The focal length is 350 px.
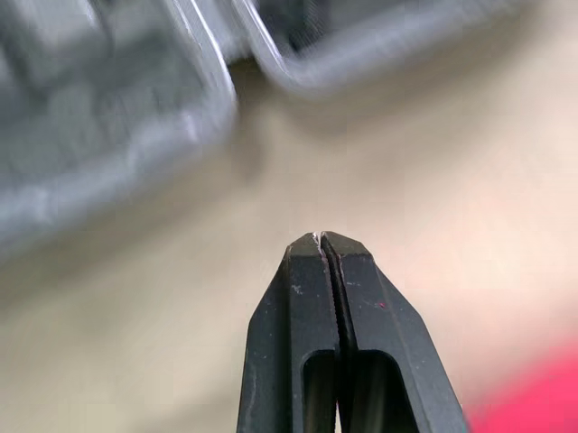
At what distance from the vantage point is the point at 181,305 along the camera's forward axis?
11.0cm

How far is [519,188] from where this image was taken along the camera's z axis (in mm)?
118

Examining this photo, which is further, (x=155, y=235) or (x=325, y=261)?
(x=155, y=235)

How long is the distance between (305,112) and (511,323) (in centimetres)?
9.7

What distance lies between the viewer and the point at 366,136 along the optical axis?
113 mm

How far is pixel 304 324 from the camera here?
0.06 m

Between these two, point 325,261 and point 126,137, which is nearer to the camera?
point 325,261

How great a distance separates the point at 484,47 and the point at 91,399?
166 millimetres

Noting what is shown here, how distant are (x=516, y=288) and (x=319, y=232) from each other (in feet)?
0.23

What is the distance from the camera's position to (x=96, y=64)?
0.10 metres

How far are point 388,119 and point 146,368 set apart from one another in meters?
0.11

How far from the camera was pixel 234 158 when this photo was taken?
0.11 meters

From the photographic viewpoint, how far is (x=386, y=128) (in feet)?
0.37

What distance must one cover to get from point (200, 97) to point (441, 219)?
8.3cm

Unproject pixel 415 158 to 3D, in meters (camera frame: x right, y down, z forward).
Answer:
(0.040, -0.020, 0.115)

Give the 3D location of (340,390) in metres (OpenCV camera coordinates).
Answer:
(0.009, 0.030, 0.062)

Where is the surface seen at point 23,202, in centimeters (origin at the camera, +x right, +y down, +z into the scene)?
(-7.2, -0.4, 9.3)

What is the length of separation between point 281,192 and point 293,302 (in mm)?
53

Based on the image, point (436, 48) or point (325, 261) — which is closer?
point (325, 261)

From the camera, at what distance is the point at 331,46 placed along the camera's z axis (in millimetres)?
105

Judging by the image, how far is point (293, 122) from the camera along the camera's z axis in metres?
0.11
